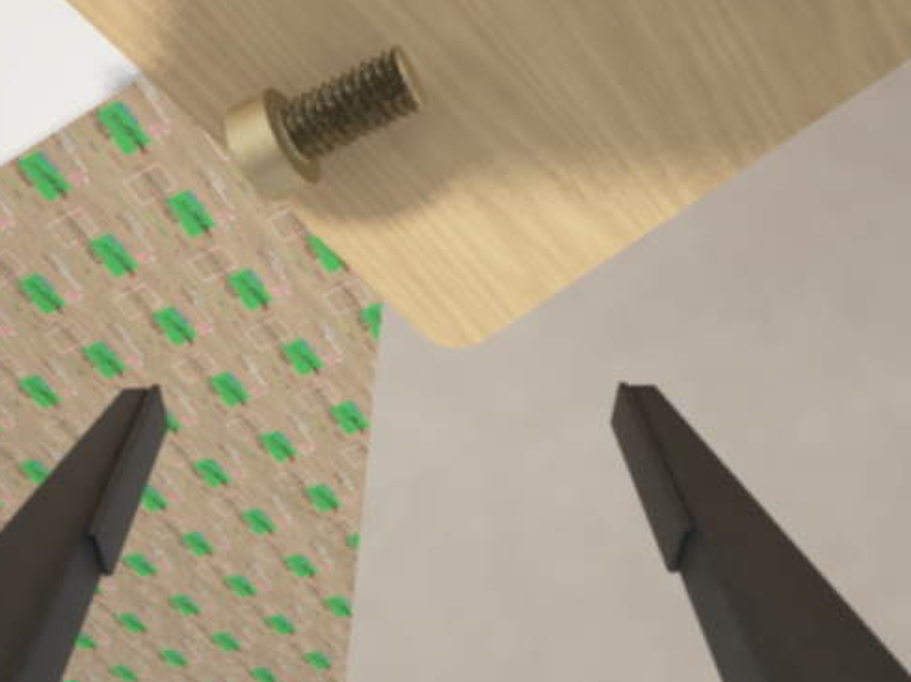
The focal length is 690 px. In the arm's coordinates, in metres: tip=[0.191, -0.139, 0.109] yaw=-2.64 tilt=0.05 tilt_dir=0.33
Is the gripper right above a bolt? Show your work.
Bolt: at (316, 123)
Going straight down, the gripper lands at: (405, 161)
Error right in the image ≈ -0.024 m
Error up in the image ≈ 0.020 m
Image right, in the arm's axes = (cos(yaw), sin(yaw)) = (cos(-2.64), sin(-2.64)) = (-0.877, -0.481)
Image up, in the arm's axes = (-sin(yaw), cos(yaw)) = (0.481, -0.877)
Move = error right * image right + error up * image up = -0.024 * (-0.877, -0.481) + 0.020 * (0.481, -0.877) = (0.031, -0.006) m
New position = tip + move = (0.191, -0.139) + (0.031, -0.006) = (0.222, -0.145) m
Length of the move = sqrt(0.031^2 + (-0.006)^2) = 0.032 m
Lined up (within 0.02 m)? 0.032 >= 0.02, so no
